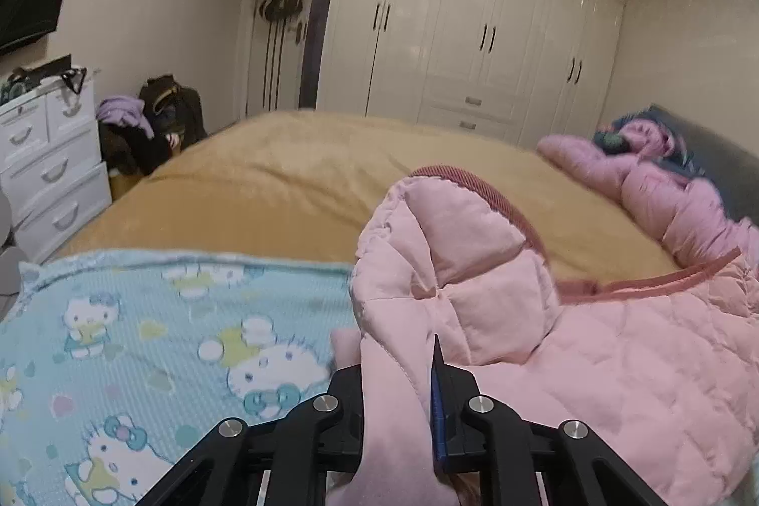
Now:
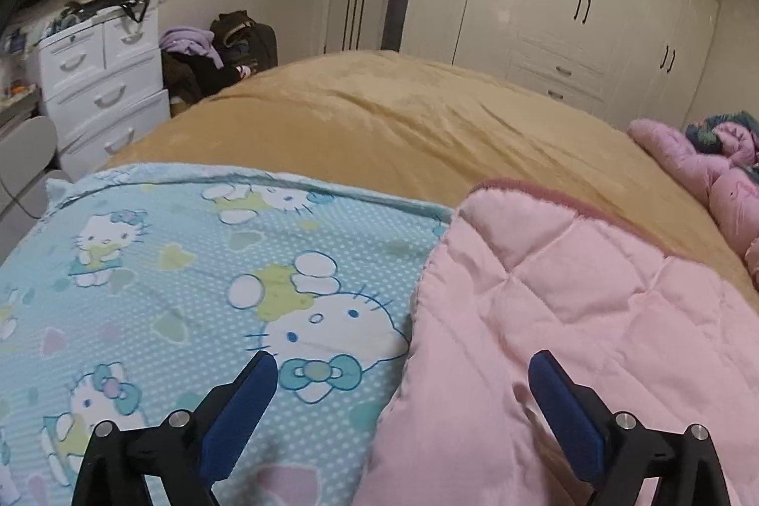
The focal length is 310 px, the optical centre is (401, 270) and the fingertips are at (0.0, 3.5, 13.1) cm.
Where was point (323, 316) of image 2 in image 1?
[268, 360]
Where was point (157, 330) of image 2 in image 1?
[150, 386]
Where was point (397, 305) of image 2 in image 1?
[319, 345]
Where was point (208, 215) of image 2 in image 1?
[171, 293]
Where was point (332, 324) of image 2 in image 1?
[275, 365]
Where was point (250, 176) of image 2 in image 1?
[197, 257]
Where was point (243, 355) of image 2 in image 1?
[217, 394]
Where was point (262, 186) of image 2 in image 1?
[208, 266]
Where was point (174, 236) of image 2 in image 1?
[147, 313]
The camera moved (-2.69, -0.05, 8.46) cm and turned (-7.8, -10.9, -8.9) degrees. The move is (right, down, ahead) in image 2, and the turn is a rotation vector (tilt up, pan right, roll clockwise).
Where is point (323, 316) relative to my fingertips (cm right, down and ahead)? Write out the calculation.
Same point in image 1: (268, 360)
Lens distortion: too large to triangulate
Estimated depth ≈ 20.1 cm
Right of the camera = (x − centre x) × depth ÷ focal length = (323 − 401) × 20.1 ÷ 310 = -5.1 cm
Down from the camera = (y − centre y) × depth ÷ focal length = (316 − 270) × 20.1 ÷ 310 = 3.0 cm
Offset = (right, down, depth) − fingertips = (-5.1, 3.0, 20.1) − (0.0, 3.5, 13.1) = (-5.1, -0.5, 7.0) cm
Would the fingertips close on that exact spot? no
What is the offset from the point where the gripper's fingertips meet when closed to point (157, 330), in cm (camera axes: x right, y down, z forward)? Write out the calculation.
Same point in image 1: (150, 386)
Lens distortion: too large to triangulate
Estimated depth ≈ 16.1 cm
Right of the camera ≈ -16.8 cm
Down from the camera ≈ 4.1 cm
Offset = (right, down, depth) − fingertips = (-16.8, 4.1, 16.1) − (0.0, 3.5, 13.1) = (-16.8, 0.6, 3.0) cm
Would the fingertips close on that exact spot? no
